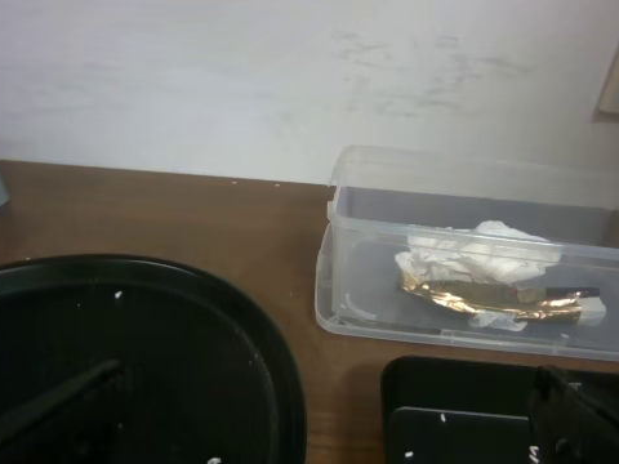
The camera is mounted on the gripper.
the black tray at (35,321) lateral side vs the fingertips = left
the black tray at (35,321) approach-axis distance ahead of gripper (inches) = 8.2
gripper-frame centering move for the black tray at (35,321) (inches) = left: 9.6; down: 5.6
